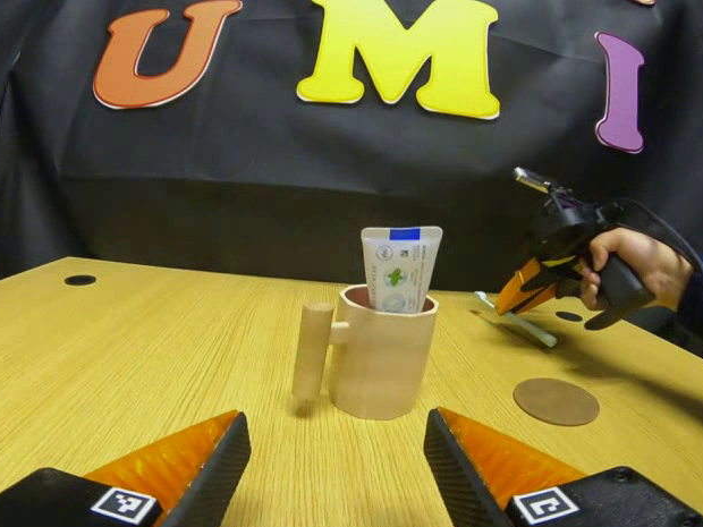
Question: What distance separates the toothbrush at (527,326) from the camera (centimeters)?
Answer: about 42.7 centimeters

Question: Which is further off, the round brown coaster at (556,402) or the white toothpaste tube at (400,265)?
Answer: the round brown coaster

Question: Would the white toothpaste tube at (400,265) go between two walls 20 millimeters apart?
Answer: no

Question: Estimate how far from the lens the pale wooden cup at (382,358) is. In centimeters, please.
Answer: about 22.7 centimeters

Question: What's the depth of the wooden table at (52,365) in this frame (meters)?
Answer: about 0.210 meters

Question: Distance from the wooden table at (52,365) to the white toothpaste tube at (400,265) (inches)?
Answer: about 11.4 inches

